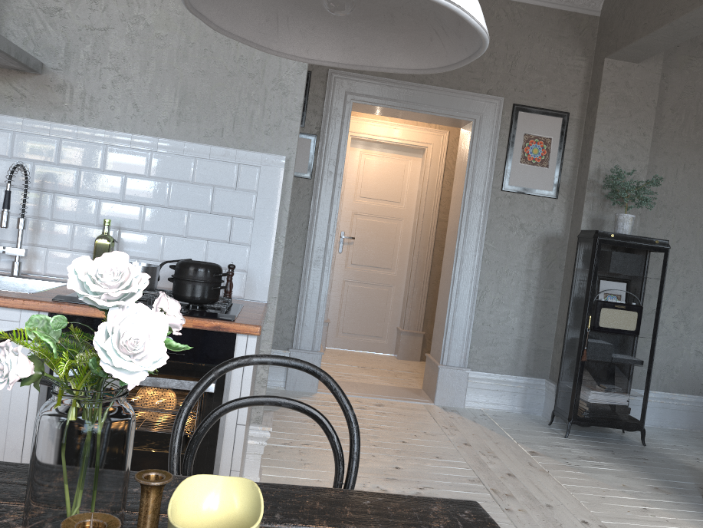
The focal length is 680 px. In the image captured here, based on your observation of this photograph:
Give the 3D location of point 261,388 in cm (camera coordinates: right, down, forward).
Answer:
(-41, 57, 314)

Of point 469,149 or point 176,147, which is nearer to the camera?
point 176,147

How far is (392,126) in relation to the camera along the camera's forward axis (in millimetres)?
6901

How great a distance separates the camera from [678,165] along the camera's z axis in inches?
210

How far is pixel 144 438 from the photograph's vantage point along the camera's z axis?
7.71ft

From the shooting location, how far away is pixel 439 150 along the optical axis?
696 centimetres

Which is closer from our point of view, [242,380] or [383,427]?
[242,380]

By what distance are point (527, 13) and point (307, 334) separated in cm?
297

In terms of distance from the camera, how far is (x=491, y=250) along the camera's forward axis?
5220 millimetres

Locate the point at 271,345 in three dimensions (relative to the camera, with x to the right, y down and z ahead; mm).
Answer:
(-368, 374, 3132)

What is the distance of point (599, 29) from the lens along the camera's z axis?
518 centimetres

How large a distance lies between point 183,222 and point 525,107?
124 inches

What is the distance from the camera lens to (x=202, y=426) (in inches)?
56.0

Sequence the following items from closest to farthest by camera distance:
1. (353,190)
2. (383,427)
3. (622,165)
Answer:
1. (383,427)
2. (622,165)
3. (353,190)

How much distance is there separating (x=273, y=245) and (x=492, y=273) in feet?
8.56

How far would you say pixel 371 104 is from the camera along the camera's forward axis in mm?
5086

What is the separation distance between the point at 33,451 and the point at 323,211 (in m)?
4.19

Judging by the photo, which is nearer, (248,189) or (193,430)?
(193,430)

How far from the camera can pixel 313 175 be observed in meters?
5.07

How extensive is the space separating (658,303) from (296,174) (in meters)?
2.76

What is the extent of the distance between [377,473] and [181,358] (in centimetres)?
157

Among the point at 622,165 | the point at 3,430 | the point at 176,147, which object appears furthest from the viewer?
the point at 622,165

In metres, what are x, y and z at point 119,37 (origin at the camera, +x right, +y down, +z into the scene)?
(-1.02, -0.99, 3.00)
